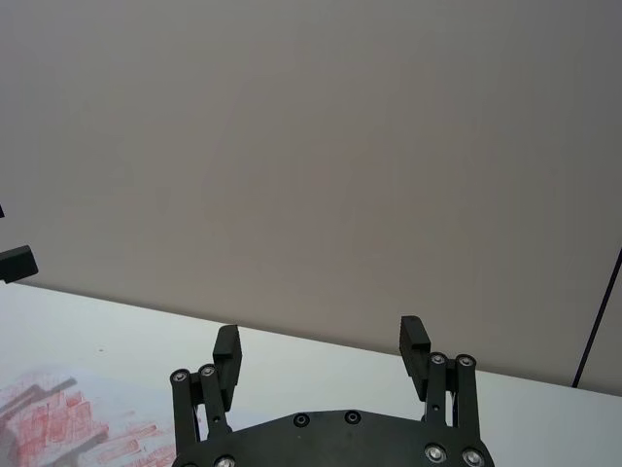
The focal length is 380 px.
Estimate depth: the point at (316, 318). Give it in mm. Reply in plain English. The camera sees the point at (316, 318) at a depth of 412 millimeters.
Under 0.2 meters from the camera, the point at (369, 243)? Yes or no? no
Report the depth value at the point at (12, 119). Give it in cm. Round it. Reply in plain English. From the lens, the point at (12, 119) is about 40 centimeters away.
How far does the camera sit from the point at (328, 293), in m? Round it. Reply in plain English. From the lens, the point at (328, 293) is about 0.39 meters away.
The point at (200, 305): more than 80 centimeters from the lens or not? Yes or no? no
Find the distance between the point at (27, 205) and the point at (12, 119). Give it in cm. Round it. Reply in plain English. Going straight from the point at (27, 205) to the point at (12, 119) covers 10 centimeters.
